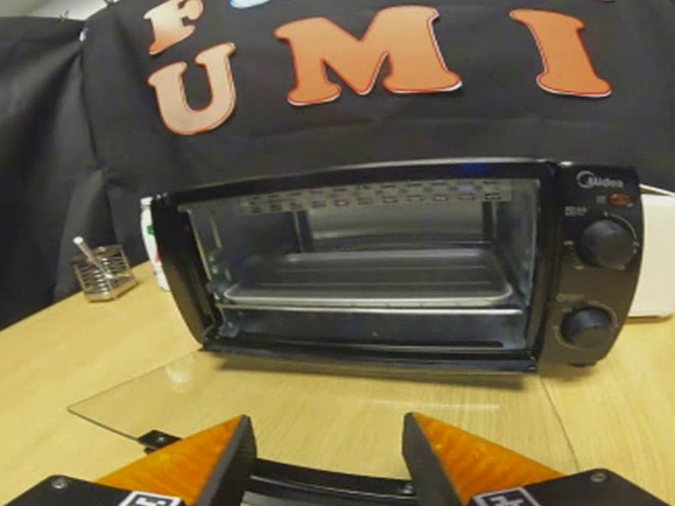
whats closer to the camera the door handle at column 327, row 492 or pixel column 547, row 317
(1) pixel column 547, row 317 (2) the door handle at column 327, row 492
(2) the door handle at column 327, row 492
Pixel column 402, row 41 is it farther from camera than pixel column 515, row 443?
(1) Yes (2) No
(1) Yes
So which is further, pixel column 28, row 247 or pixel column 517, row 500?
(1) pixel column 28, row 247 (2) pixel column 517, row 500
(1) pixel column 28, row 247
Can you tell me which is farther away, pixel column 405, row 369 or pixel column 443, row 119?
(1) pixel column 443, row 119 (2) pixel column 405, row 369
(1) pixel column 443, row 119
